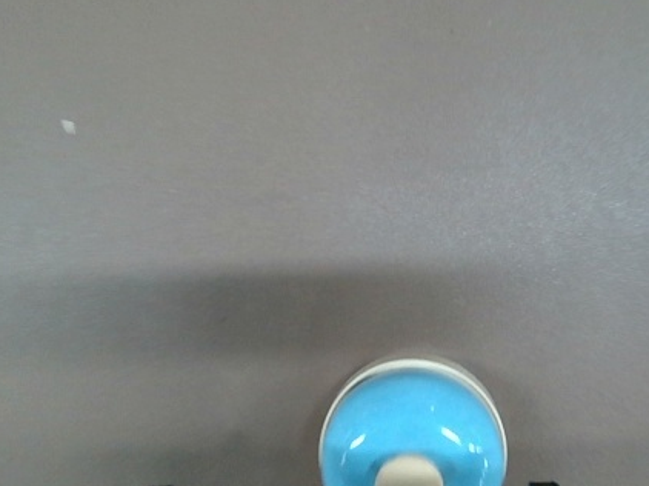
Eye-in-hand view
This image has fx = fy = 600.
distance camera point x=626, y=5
about 193 mm

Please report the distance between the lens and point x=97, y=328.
about 226 mm

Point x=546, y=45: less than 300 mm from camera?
yes

